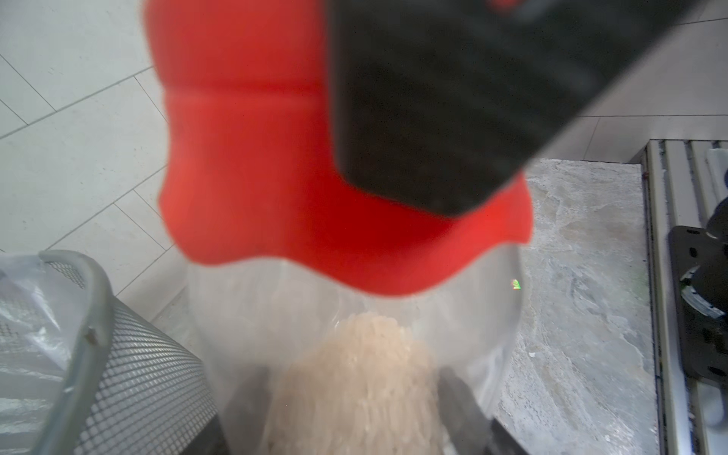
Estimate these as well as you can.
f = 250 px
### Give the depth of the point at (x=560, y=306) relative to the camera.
It's 32.6 centimetres away.

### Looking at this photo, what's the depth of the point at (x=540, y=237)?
Roughly 39.7 centimetres.

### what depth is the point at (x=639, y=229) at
The depth is 37.1 centimetres.

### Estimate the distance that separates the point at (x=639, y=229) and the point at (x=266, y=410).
roughly 53.7 centimetres

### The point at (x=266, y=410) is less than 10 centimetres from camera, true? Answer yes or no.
Yes

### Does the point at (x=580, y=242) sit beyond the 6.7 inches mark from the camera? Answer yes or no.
Yes

